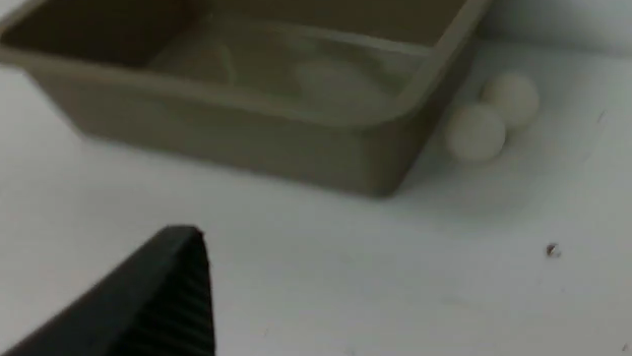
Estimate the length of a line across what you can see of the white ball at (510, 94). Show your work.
True span ≈ 3.8 cm
Edge pixels: (493, 76), (533, 118)
Apparent span = sqrt((533 - 493)^2 + (118 - 76)^2) = 58 px
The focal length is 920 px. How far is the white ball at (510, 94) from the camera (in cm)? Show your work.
Depth = focal length * true span / apparent span = 920 * 3.8 / 58 = 60.3 cm
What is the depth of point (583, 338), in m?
0.471
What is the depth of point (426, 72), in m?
0.525
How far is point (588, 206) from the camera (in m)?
0.551
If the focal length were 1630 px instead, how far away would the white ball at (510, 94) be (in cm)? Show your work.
Depth = focal length * true span / apparent span = 1630 * 3.8 / 58 = 106.8 cm
